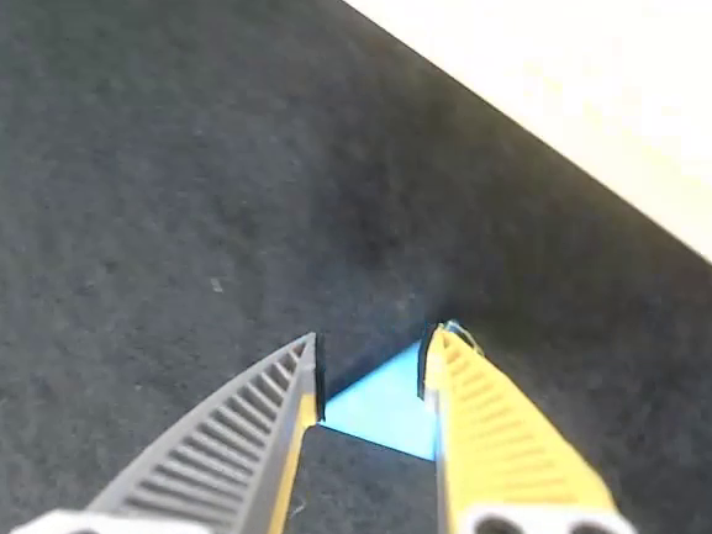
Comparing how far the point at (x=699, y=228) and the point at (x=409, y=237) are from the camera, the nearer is the point at (x=699, y=228).
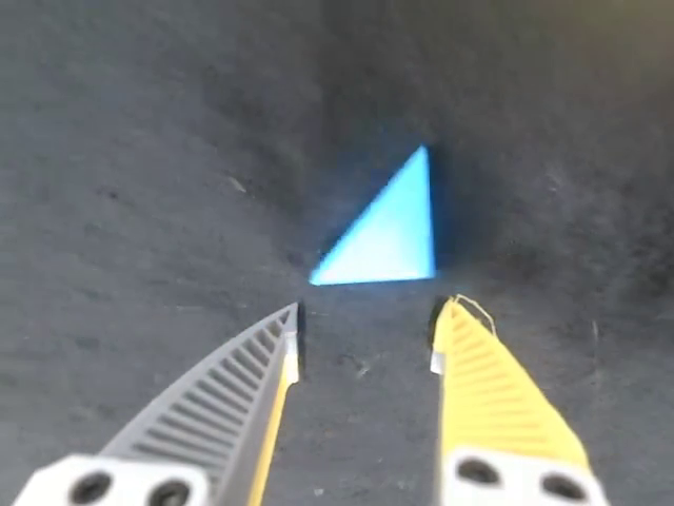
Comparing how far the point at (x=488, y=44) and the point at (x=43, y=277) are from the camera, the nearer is the point at (x=488, y=44).
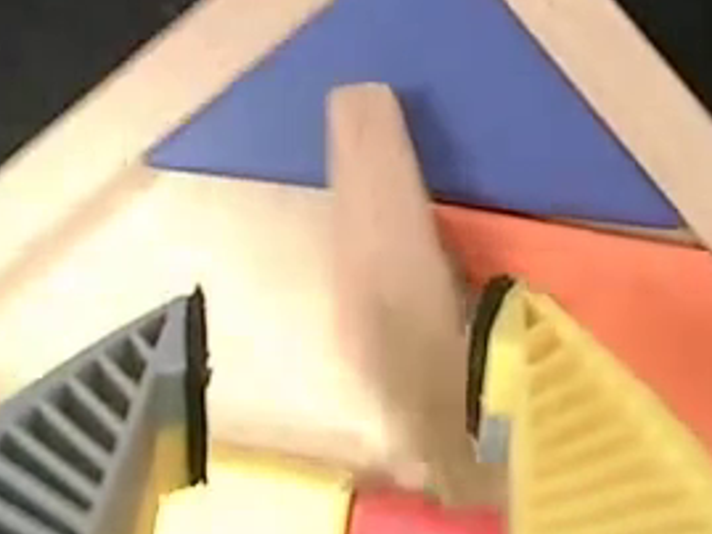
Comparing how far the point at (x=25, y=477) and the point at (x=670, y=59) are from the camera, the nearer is the point at (x=25, y=477).
